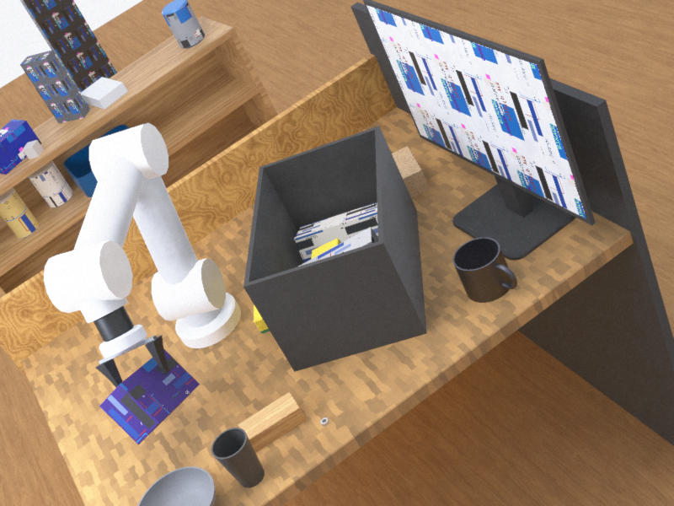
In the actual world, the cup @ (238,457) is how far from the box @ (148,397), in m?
I get 0.20 m.
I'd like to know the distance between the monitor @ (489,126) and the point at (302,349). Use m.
The distance is about 0.52 m.
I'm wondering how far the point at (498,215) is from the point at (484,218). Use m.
Estimated: 0.03 m.
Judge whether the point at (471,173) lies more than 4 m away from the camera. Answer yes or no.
no
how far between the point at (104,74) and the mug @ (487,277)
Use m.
Straight line: 3.53 m.
